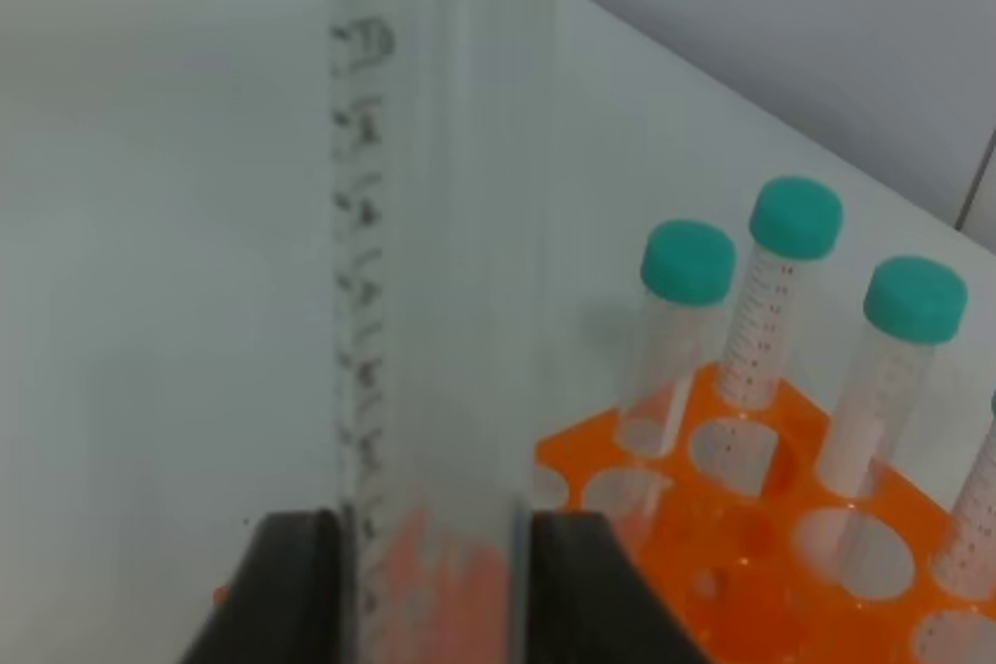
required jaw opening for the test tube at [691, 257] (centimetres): 2
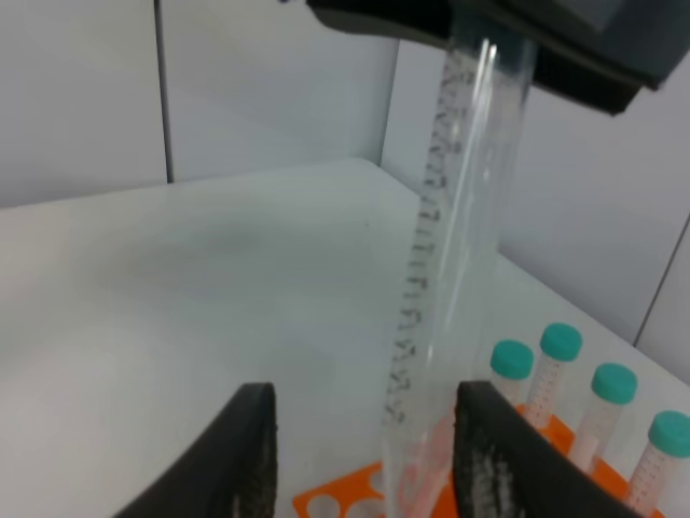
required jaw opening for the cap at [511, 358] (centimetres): 2
